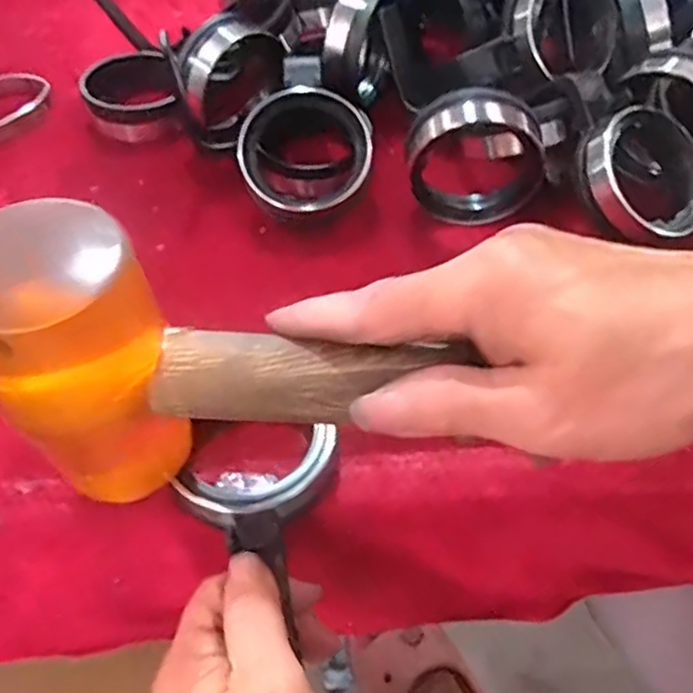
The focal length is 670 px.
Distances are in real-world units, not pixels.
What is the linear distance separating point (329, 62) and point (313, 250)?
12.9cm

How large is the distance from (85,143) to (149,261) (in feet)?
0.412

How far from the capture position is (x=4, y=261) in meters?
0.178

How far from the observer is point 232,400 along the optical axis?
0.211m

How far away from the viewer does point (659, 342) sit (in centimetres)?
16.5

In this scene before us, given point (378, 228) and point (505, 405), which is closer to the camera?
point (505, 405)

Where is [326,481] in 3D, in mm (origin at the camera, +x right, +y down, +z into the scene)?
(-8, 55, 273)

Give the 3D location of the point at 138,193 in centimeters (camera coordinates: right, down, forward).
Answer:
(-12.4, -9.1, 39.8)

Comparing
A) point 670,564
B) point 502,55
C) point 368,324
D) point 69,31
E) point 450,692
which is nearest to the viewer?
point 368,324

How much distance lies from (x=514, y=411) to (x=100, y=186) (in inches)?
12.48

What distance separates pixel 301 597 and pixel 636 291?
0.541ft

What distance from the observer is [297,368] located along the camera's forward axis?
0.684 feet

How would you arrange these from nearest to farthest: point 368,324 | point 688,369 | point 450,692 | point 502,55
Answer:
point 688,369
point 368,324
point 502,55
point 450,692

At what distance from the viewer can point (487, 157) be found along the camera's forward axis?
0.392 m

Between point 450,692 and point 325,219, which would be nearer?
point 325,219

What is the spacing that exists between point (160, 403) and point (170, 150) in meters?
0.262

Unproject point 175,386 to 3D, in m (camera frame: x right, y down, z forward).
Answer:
(-0.053, 0.013, 0.209)

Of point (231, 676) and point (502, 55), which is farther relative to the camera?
point (502, 55)

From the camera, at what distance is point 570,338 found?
0.169m

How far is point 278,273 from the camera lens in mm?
356

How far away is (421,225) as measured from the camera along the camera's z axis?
0.366 meters

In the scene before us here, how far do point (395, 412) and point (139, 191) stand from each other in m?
0.270

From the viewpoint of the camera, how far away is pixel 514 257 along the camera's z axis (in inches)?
7.03
